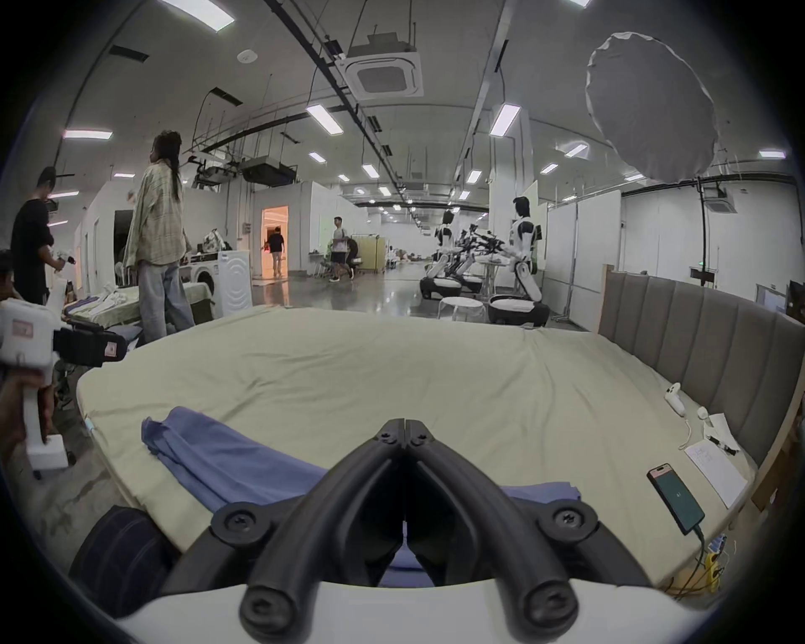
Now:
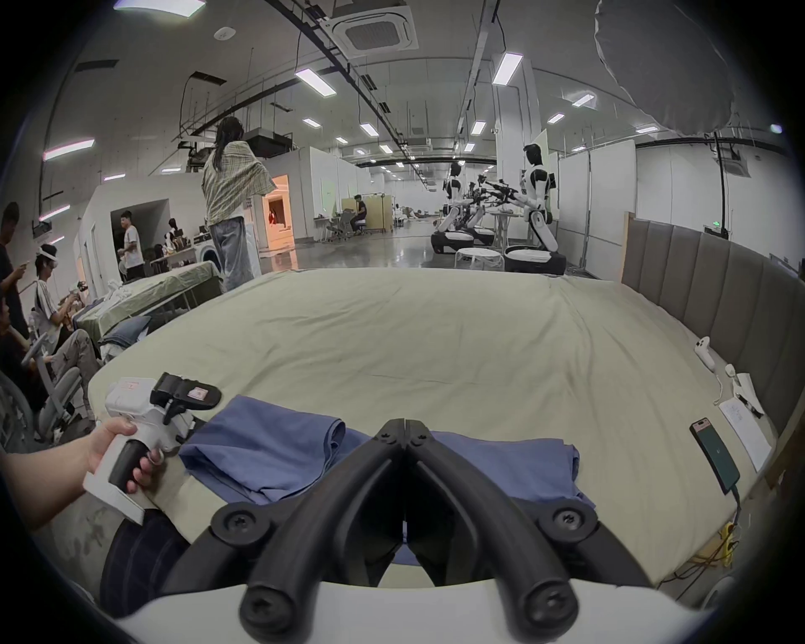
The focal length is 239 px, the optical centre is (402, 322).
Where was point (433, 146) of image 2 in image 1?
[430, 192]
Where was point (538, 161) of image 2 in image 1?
[527, 213]
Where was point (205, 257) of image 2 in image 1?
[200, 278]
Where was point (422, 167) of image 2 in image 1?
[418, 211]
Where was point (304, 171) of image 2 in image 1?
[304, 204]
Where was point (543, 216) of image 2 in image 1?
[528, 267]
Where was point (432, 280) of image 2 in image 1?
[409, 330]
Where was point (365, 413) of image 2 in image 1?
[330, 448]
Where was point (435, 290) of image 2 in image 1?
[411, 340]
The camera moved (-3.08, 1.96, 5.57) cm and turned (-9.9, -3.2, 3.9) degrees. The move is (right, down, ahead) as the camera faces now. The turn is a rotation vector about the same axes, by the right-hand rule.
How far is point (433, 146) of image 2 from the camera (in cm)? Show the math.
In image 1: (430, 192)
Lens distortion: too large to triangulate
Estimated depth ≈ 675.9 cm
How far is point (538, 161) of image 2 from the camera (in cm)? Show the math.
In image 1: (527, 213)
Lens distortion: too large to triangulate
Estimated depth ≈ 190.7 cm
